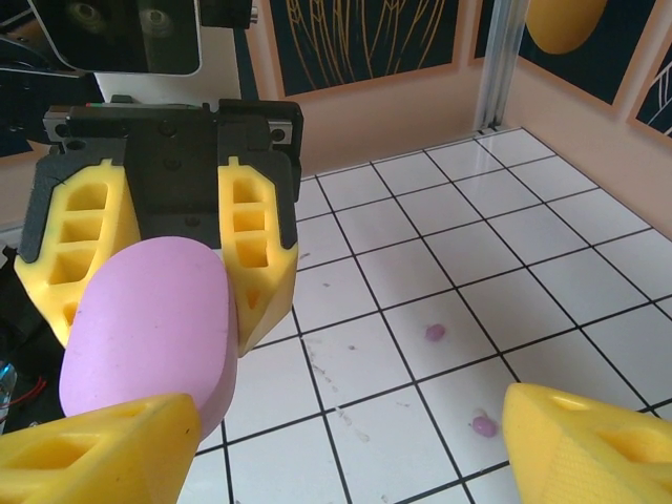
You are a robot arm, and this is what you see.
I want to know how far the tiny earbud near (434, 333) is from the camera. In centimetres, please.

47.3 cm

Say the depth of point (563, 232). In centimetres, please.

57.0 cm

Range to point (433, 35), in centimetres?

69.7 cm

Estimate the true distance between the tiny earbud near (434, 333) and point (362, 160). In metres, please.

0.390 m

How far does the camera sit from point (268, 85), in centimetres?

66.7 cm

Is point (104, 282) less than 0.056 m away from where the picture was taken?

no

